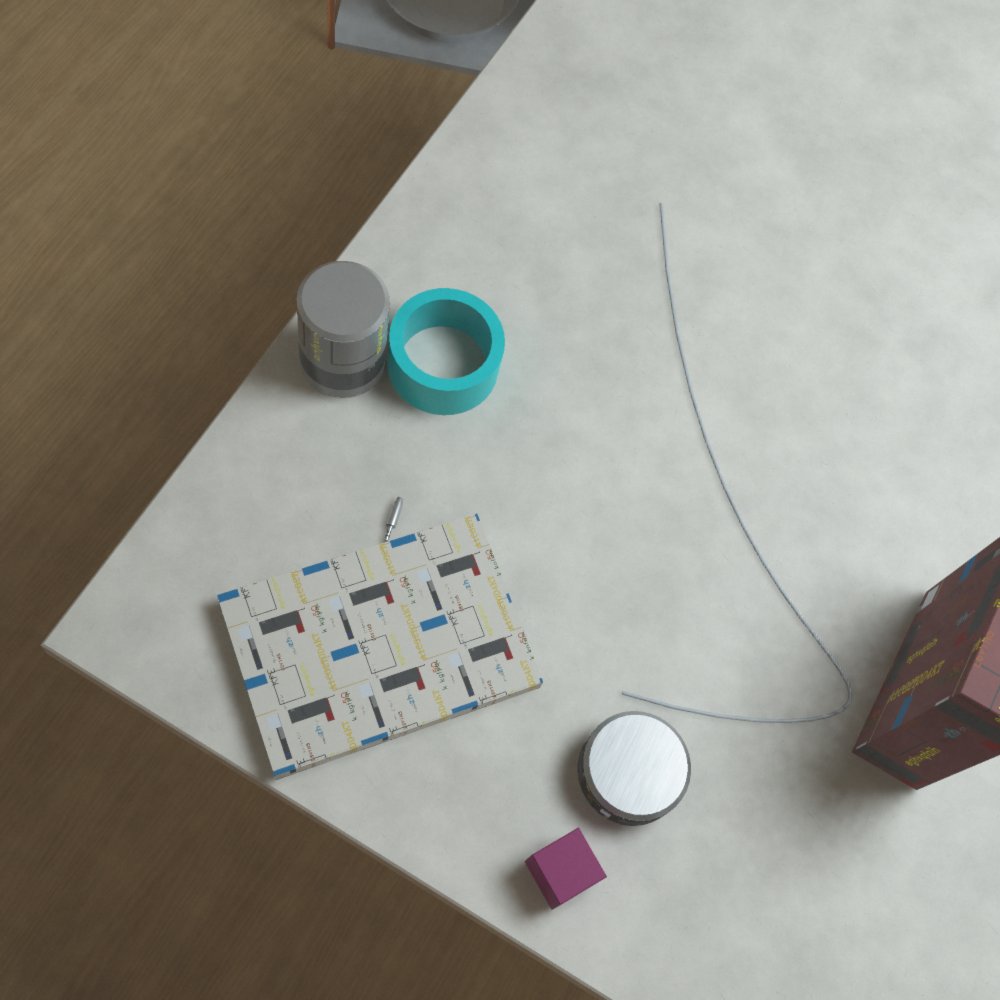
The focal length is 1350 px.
The camera depth at the block at (565, 868) is 1000 millimeters.
Between pixel (968, 546) and pixel (186, 382), the one lying at greater depth is pixel (186, 382).
The z-distance from the camera to the can at (342, 328) is 1067 millimeters.
The camera's distance to pixel (569, 419) comes out to 1183 millimeters.
